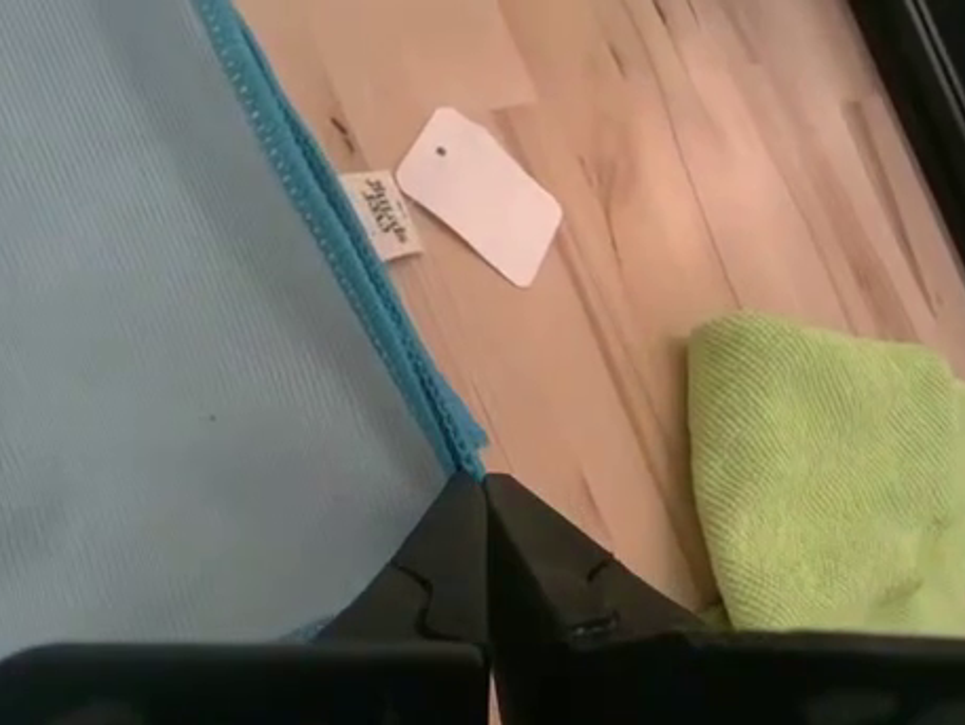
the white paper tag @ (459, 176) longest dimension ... 4.9 cm
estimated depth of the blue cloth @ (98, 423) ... 13.5 cm
